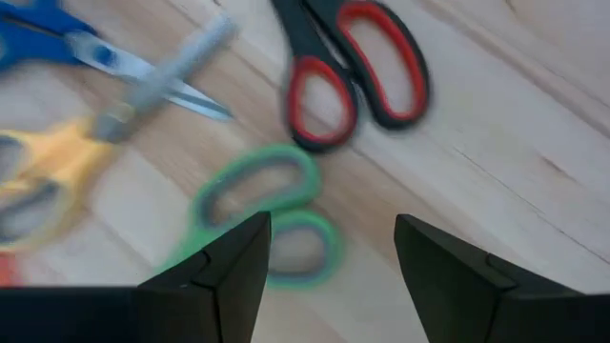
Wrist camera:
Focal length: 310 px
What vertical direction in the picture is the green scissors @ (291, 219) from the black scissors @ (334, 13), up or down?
down
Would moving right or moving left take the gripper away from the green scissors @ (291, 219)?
right
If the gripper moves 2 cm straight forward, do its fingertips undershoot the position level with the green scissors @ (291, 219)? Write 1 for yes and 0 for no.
1
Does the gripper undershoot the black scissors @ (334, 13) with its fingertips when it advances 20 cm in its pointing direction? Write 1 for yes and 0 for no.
0
